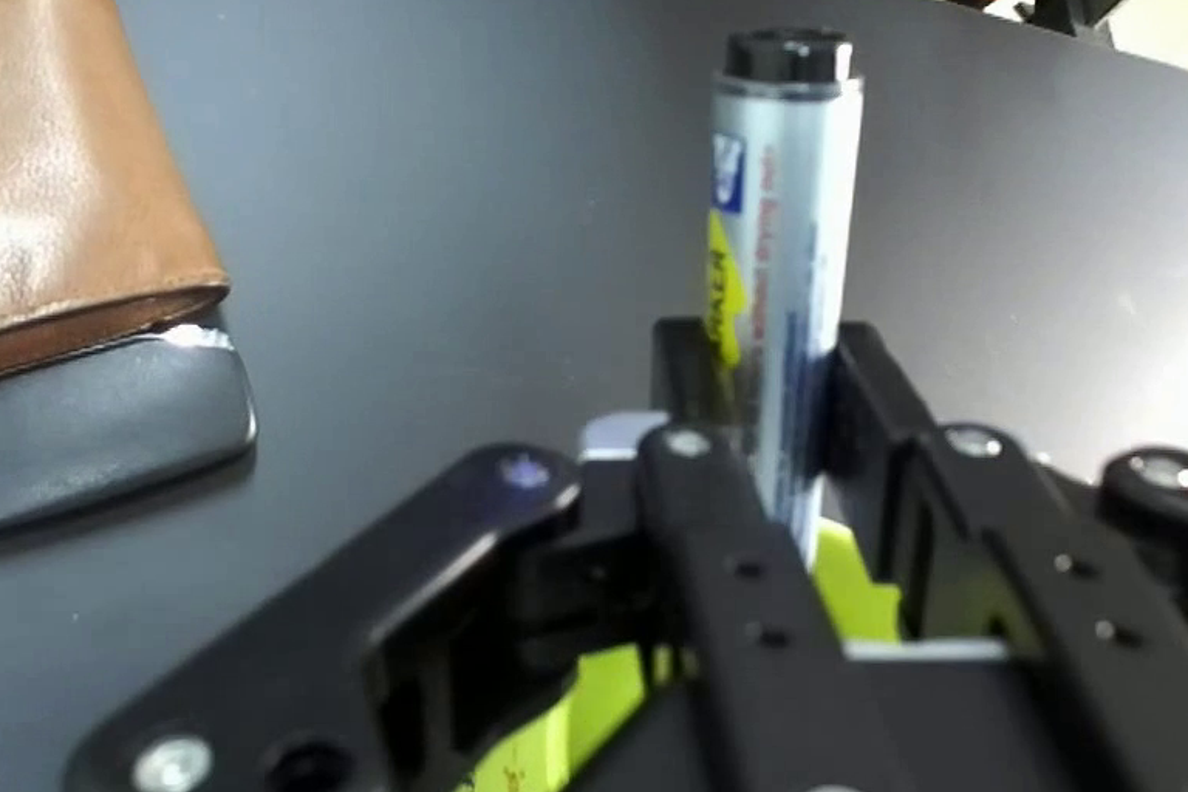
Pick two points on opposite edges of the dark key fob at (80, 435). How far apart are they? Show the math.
Physical span ≈ 3.4 cm
Endpoints: (57, 361), (101, 502)
Span in the image = √((101 - 57)² + (502 - 361)²) = 148 px
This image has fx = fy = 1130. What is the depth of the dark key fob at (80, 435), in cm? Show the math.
Depth = focal length · physical span / span in the image = 1130 · 3.4 / 148 = 26.0 cm
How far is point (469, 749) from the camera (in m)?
0.112
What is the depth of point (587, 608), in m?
0.122
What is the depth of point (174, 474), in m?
0.258
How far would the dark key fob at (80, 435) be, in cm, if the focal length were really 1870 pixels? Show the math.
Depth = focal length · physical span / span in the image = 1870 · 3.4 / 148 = 43.0 cm
